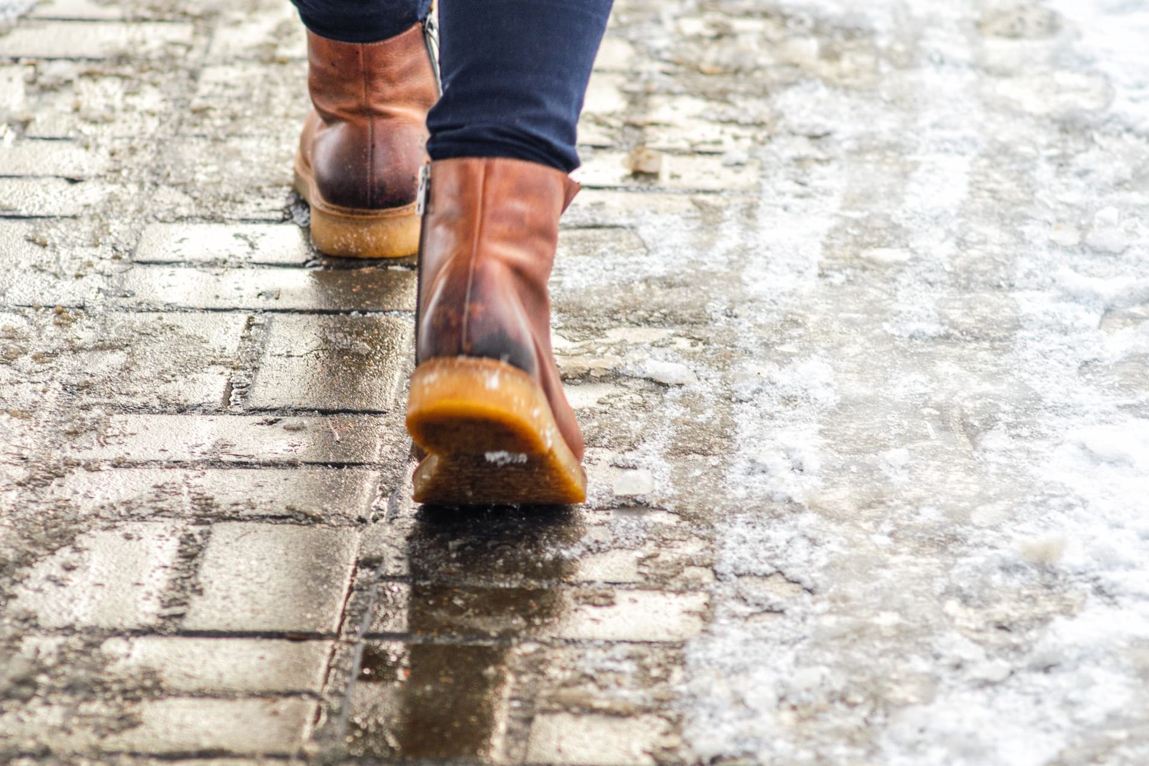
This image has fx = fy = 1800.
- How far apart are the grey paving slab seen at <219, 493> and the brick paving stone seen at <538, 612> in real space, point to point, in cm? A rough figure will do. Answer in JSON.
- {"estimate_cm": 23}
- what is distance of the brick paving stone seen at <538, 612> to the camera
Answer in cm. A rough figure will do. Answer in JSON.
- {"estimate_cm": 104}
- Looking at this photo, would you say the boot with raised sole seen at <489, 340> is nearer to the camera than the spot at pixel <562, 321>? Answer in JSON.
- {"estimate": true}
